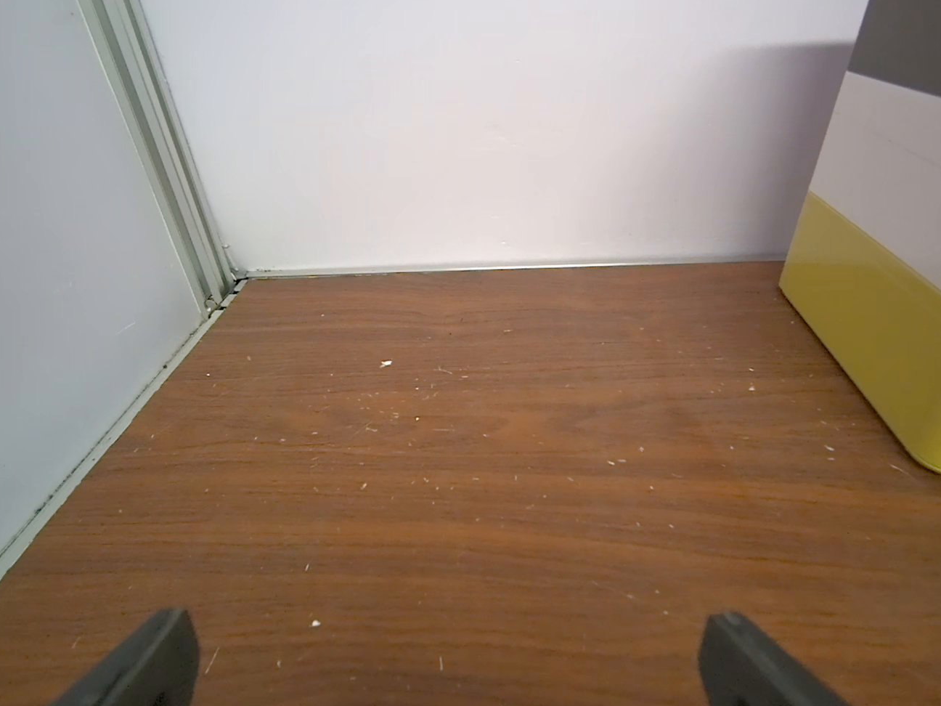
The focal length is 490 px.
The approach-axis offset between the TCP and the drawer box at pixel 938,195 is 0.18 m.
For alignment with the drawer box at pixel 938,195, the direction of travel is right.
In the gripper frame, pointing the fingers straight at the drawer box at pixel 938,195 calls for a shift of 0.23 m right and 0.04 m up.
